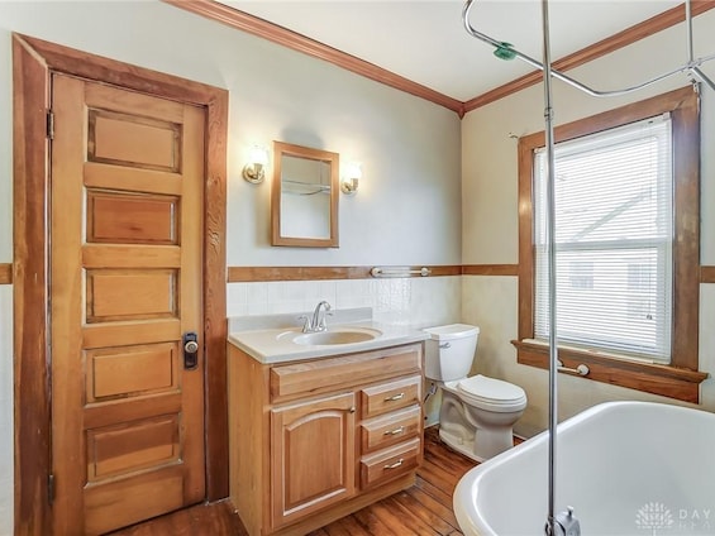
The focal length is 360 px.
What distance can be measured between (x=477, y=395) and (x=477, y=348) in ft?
2.26

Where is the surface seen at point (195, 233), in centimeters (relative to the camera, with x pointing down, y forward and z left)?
(-18, 187, 82)

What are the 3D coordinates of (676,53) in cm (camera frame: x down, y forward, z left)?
(-109, 179, -163)

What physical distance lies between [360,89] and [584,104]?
1.39 meters

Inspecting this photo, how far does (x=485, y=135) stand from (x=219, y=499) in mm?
2907

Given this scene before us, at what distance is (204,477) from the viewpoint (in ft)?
6.21

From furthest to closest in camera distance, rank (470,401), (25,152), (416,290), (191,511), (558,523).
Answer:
(416,290)
(470,401)
(191,511)
(25,152)
(558,523)

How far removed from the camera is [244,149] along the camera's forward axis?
1985mm

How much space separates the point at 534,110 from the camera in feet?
7.93

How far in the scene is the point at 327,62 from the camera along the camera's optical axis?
2233 millimetres

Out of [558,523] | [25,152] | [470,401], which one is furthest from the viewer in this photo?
[470,401]

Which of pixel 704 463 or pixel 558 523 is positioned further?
pixel 704 463

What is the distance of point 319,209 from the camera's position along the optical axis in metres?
2.21

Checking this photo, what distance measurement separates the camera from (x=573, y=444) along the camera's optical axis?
1529 mm

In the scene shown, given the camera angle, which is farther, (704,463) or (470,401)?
(470,401)

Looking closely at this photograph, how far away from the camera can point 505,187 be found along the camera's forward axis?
2603mm

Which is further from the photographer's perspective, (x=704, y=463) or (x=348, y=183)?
(x=348, y=183)

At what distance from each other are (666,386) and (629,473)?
0.53m

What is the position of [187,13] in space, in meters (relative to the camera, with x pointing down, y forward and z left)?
(-1.25, 1.82, 0.83)

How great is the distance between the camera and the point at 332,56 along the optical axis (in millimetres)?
2215

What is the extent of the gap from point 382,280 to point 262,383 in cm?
119

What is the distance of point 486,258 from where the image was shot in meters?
2.75

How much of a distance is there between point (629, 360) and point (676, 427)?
408 millimetres
